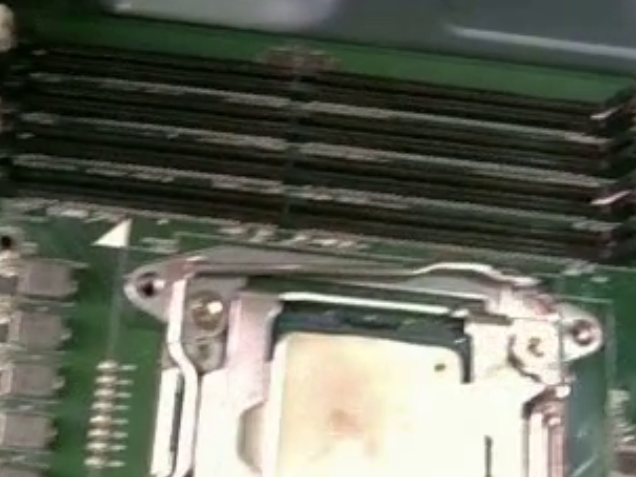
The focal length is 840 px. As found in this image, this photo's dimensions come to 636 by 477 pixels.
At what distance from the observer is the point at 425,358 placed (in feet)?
0.576

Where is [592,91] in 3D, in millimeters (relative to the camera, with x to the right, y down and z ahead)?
(63, -34, 203)

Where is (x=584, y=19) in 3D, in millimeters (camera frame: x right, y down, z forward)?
(57, -47, 188)

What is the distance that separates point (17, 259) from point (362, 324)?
0.075 meters

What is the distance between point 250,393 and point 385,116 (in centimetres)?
7.0

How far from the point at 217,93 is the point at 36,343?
0.224 ft

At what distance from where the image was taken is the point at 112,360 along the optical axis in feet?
0.564

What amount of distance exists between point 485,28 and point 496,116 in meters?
0.020

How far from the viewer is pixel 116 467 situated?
0.168 meters

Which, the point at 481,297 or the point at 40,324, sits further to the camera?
the point at 481,297

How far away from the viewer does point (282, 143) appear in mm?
187

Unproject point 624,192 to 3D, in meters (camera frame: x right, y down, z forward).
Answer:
(0.065, -0.010, 0.190)

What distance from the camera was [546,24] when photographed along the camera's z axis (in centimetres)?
19.1

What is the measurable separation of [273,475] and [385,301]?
4.4 centimetres

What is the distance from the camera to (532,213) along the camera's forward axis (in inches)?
7.63

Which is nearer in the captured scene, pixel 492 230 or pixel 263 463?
pixel 263 463

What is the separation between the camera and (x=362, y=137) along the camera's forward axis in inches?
7.50

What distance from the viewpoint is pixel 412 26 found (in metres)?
0.193

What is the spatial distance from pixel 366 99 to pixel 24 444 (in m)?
0.105

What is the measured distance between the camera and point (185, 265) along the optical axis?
0.580 feet

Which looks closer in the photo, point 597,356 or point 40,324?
point 40,324
